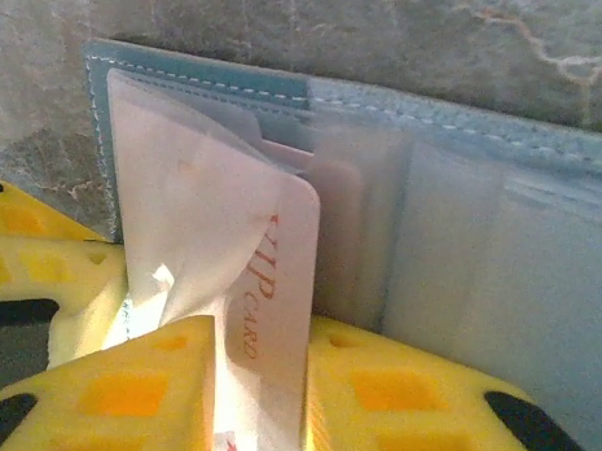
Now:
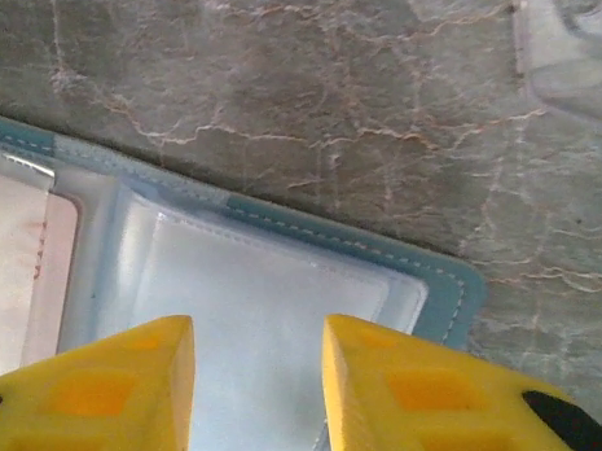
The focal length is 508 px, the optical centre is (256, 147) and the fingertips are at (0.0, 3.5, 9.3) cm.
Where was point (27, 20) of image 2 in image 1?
out of view
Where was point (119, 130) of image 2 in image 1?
[499, 56]
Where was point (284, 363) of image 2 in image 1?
out of view
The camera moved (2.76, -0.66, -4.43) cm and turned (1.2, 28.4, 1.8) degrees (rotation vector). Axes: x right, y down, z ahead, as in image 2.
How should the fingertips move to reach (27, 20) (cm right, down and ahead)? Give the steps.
In image 1: out of view, so can't triangulate
Depth ≈ 11.2 cm
Right of the camera = (x - centre x) × depth / focal length = (27 - 256) × 11.2 / 508 = -5.0 cm
Down from the camera = (y - centre y) × depth / focal length = (20 - 147) × 11.2 / 508 = -2.8 cm
From the fingertips = (right, down, depth) - fingertips = (-5.0, -2.8, 11.2) - (0.0, 3.5, 9.3) = (-5.0, -6.3, 1.9) cm
Would closing now pinch that exact spot? no
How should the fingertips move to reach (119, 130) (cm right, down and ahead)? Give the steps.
In image 1: (499, 56)
Lens distortion: small
With the camera's turn undone = (499, 56) rotated by (-1.2, -28.4, -1.8) degrees = (228, 72)
Parallax in x = 228 - 119 = 109 px
Pixels from centre = 228 - 256 = -28 px
Depth = (focal length × move right - pixels from centre × move ahead) / parallax = (508 × 2.76 - (-28) × (-4.43)) / 109 = (1402.08 - 124.04) / 109 = 1278.04 / 109 = 11.7 cm
Right of the camera = (x - centre x) × depth / focal length = (119 - 256) × 11.7 / 508 = -3.2 cm
Down from the camera = (y - centre y) × depth / focal length = (130 - 147) × 11.7 / 508 = -0.4 cm
From the fingertips = (right, down, depth) - fingertips = (-3.2, -0.4, 11.7) - (0.0, 3.5, 9.3) = (-3.2, -3.9, 2.4) cm
Would closing now pinch that exact spot? no
